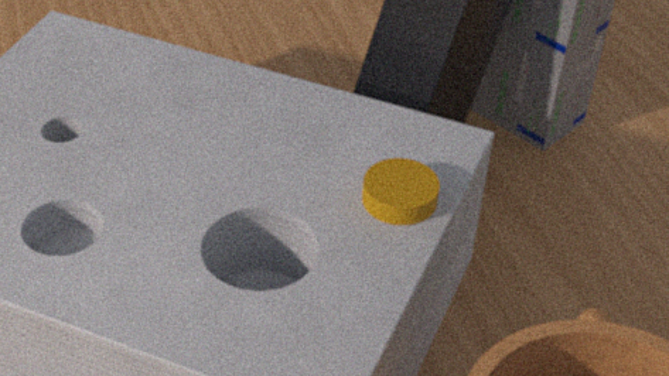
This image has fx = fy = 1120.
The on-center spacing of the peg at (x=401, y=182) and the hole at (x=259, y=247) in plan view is 5.8 cm.
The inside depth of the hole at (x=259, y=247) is 3.3 cm.
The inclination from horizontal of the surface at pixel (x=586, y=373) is 89°.
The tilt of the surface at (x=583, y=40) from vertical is 0°.
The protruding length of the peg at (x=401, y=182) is 0.9 cm.
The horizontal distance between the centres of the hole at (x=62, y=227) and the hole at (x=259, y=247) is 7.2 cm.
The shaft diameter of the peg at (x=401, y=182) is 2.8 cm.
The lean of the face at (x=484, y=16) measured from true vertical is 0°.
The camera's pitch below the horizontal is 41°.
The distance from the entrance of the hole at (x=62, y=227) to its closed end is 1.4 cm.
